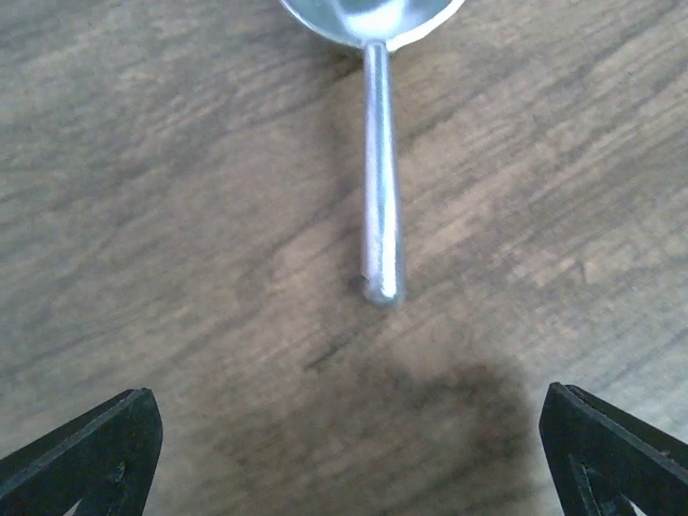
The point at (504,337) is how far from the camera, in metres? about 0.109 m
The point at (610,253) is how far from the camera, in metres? about 0.113 m
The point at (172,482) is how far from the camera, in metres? about 0.106 m
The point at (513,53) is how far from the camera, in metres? about 0.132 m
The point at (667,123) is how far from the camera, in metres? about 0.121 m
